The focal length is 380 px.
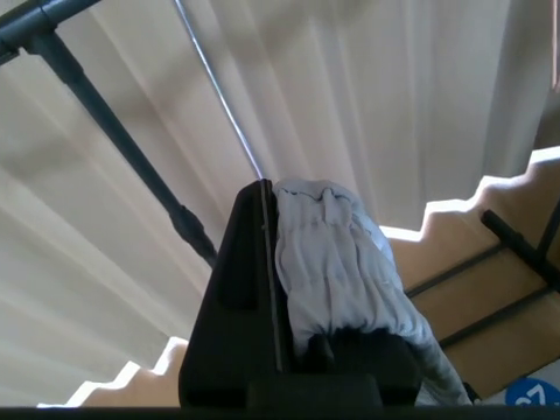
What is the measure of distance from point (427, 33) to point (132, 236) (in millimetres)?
743

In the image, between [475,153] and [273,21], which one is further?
[475,153]

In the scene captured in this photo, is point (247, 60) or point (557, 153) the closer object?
point (247, 60)

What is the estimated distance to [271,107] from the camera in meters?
0.740

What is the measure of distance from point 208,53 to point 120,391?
1.120 m

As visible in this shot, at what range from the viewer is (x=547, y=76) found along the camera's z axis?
987 millimetres

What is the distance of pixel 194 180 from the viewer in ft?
2.552

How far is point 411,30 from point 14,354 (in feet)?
4.057

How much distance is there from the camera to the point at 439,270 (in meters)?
1.184

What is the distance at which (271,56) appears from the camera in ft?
2.185

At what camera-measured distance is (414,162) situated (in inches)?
40.60

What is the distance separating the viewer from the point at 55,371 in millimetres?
1088

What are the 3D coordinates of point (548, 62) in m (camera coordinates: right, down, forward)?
(0.635, -0.351, 0.952)

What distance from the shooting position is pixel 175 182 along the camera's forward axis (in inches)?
29.99

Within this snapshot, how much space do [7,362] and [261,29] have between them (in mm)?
1076

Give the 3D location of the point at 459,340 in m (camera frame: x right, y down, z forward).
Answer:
(0.477, 0.350, 1.056)

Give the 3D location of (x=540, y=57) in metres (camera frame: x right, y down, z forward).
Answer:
(0.605, -0.356, 0.935)

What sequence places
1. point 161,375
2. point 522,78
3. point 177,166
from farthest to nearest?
point 161,375, point 522,78, point 177,166

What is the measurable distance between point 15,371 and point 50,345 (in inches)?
6.00

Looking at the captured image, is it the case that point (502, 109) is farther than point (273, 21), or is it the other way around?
point (502, 109)

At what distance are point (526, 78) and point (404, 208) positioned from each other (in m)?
0.434

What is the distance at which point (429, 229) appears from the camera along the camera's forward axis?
1262 mm

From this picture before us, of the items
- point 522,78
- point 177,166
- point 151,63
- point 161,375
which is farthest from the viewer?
point 161,375
